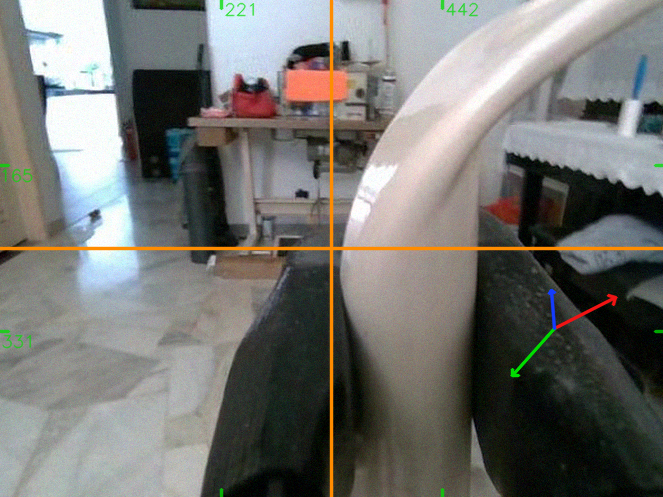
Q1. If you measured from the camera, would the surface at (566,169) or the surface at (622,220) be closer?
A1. the surface at (622,220)

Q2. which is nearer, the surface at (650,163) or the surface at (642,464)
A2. the surface at (642,464)

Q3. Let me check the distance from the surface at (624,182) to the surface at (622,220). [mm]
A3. 93 mm

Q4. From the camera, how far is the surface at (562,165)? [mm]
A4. 1255 mm

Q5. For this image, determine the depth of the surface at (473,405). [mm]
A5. 70 mm

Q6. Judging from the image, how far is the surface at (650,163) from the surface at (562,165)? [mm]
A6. 305 mm

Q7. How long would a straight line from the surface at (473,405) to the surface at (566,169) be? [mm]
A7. 1359 mm

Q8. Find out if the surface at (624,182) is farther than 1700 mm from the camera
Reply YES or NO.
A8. NO

